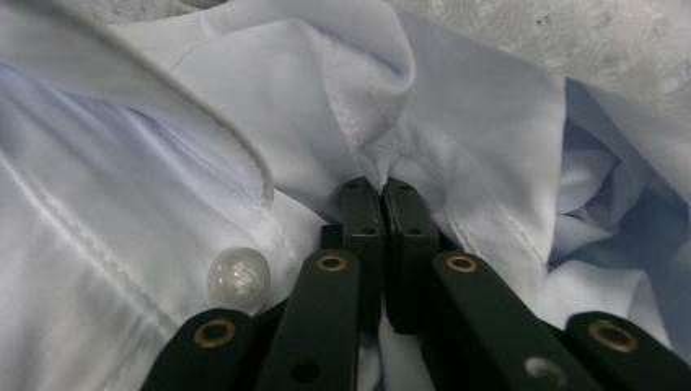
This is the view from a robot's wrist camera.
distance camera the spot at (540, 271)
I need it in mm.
83 mm or so.
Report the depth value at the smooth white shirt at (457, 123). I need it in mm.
99 mm.
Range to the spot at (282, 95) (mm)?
Close to 100 mm.
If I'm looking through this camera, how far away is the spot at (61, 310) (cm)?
It's about 8.4 cm away.
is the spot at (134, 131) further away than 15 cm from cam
No.
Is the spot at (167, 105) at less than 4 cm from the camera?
No.
